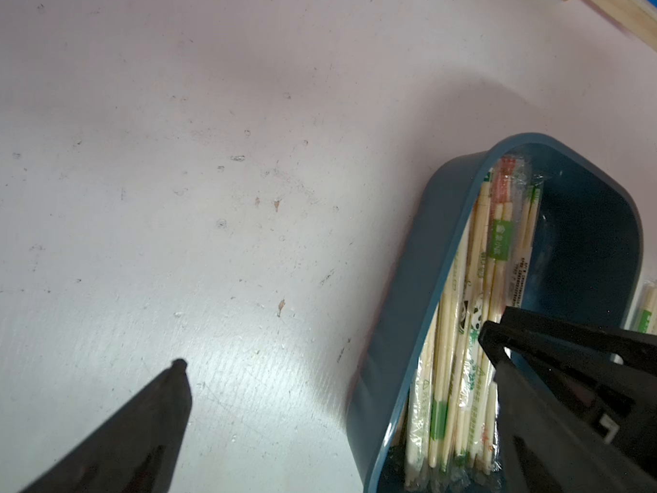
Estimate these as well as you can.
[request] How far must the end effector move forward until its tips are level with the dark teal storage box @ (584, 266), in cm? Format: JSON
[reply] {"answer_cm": 14.9}
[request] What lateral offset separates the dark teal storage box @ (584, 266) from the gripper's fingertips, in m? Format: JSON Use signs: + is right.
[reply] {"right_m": 0.200}
